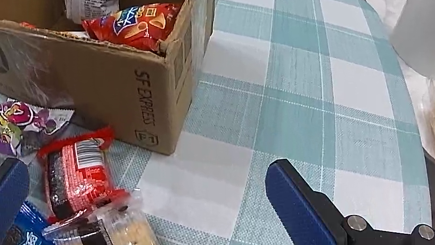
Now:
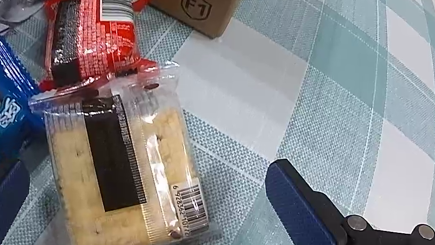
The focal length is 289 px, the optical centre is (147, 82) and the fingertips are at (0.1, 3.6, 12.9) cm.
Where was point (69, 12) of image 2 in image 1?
[55, 164]
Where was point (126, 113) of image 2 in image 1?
[107, 232]
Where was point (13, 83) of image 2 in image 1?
[29, 220]
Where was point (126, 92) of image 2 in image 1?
[106, 216]
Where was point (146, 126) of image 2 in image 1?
[123, 237]
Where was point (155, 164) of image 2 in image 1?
out of view
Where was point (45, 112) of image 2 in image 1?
[54, 239]
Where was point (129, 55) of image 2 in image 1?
[102, 192]
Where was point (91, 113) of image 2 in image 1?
[85, 235]
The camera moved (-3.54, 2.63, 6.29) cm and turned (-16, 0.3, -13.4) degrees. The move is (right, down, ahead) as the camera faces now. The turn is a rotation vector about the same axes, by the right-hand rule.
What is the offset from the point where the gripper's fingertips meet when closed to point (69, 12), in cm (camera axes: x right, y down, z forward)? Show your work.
In image 1: (55, 164)
Lens distortion: too large to triangulate
Depth by eye ≈ 16.3 cm
Right of the camera ≈ -4.7 cm
Down from the camera ≈ -4.1 cm
From the fingertips = (right, down, depth) − fingertips = (-4.7, -4.1, 16.3) − (0.1, 3.6, 12.9) = (-4.8, -7.7, 3.4) cm
Between the fingers? no
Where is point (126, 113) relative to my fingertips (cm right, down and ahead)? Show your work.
In image 1: (107, 232)
Lens distortion: too large to triangulate
Depth by eye ≈ 13.8 cm
Right of the camera = (x − centre x) × depth / focal length = (126 − 147) × 13.8 / 289 = -1.0 cm
Down from the camera = (y − centre y) × depth / focal length = (113 − 82) × 13.8 / 289 = 1.5 cm
From the fingertips = (right, down, depth) − fingertips = (-1.0, 1.5, 13.8) − (0.1, 3.6, 12.9) = (-1.1, -2.1, 0.9) cm
Between the fingers? no
